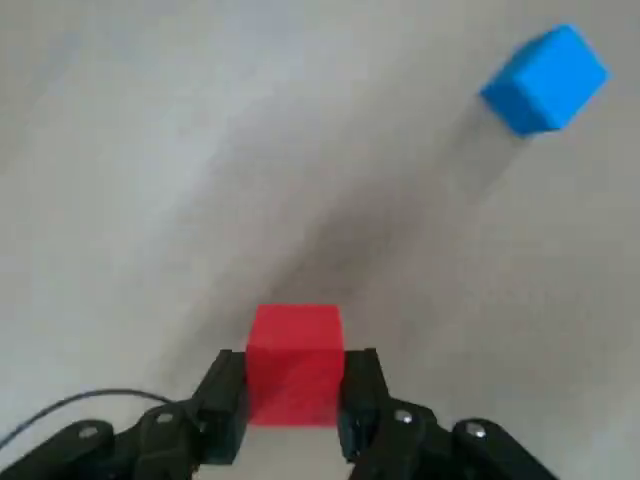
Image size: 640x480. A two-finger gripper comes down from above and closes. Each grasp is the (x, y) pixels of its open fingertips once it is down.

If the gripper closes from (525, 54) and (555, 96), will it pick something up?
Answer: No

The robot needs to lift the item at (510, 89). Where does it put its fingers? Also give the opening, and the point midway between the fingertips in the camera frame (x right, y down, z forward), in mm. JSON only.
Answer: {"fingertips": [[501, 156], [559, 18]], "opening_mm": 76, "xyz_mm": [111, -83, 206]}

